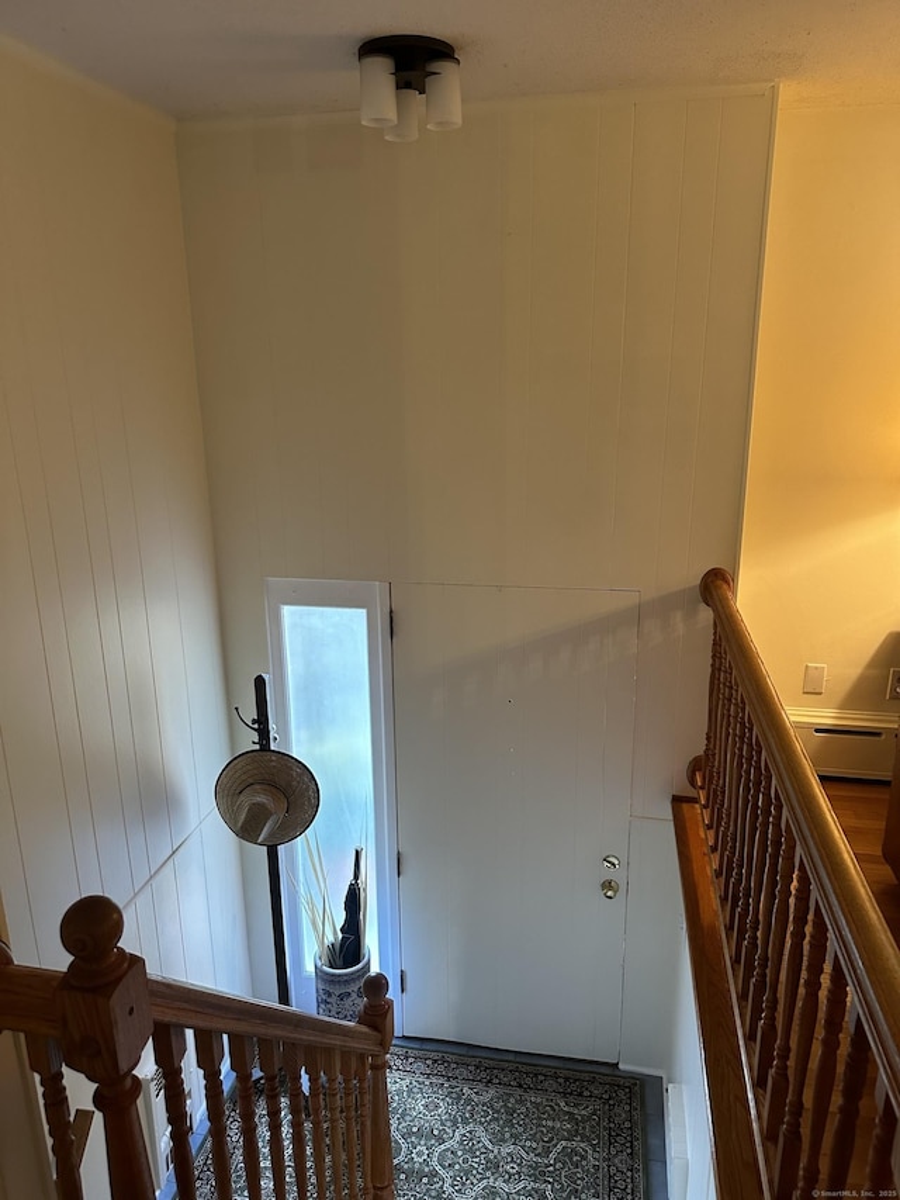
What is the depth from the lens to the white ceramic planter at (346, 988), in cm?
322.7
